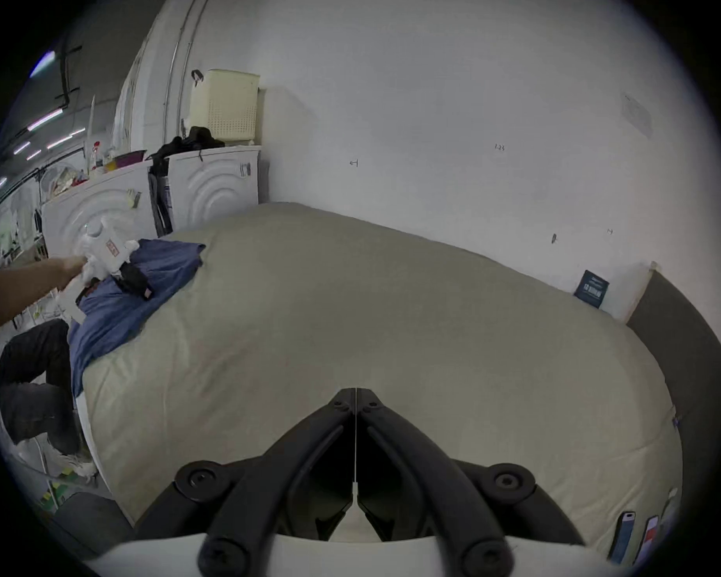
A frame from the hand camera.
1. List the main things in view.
Bed, blue cloth, white machines, gripper, phones, wall
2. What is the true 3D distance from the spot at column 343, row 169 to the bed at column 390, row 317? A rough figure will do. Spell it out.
ninety-one centimetres
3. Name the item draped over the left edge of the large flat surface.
It is a piece of blue cloth.
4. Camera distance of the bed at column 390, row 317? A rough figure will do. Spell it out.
forty-two centimetres
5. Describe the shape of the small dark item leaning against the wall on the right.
It is flat and rectangular.
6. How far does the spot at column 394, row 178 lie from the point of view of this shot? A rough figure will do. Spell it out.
ninety-three centimetres
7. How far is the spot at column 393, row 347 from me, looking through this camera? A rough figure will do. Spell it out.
thirty-six centimetres
